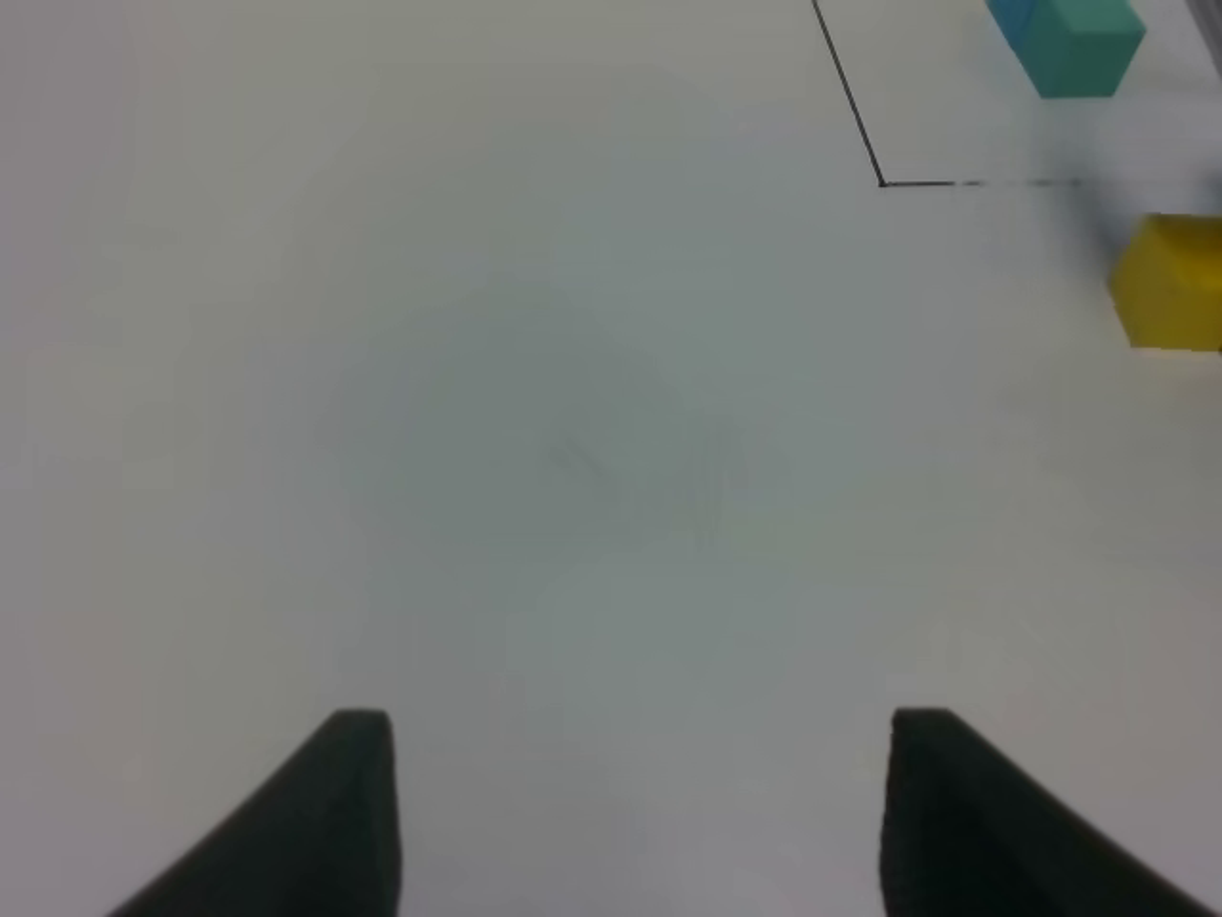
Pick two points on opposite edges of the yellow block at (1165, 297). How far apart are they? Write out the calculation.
Physical span ≈ 5.4 cm
Opposite edges: (1165, 216), (1165, 348)
Span in pixels = 348 − 216 = 132 px
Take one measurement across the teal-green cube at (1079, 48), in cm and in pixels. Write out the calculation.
Physical span ≈ 5.8 cm
Opposite edges: (1018, 48), (1137, 48)
Span in pixels = 1137 − 1018 = 119 px
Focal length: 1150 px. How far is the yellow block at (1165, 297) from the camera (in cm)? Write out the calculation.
Depth = focal length × physical span ÷ span in pixels = 1150 × 5.4 ÷ 132 = 47.0 cm
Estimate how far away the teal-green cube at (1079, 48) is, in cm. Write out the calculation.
Depth = focal length × physical span ÷ span in pixels = 1150 × 5.8 ÷ 119 = 56.1 cm
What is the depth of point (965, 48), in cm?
61.5
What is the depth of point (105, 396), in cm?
43.7
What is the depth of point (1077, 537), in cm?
42.6
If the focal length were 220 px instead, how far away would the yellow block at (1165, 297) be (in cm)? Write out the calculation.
Depth = focal length × physical span ÷ span in pixels = 220 × 5.4 ÷ 132 = 9.0 cm
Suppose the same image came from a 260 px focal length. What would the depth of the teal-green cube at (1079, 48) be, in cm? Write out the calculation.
Depth = focal length × physical span ÷ span in pixels = 260 × 5.8 ÷ 119 = 12.7 cm
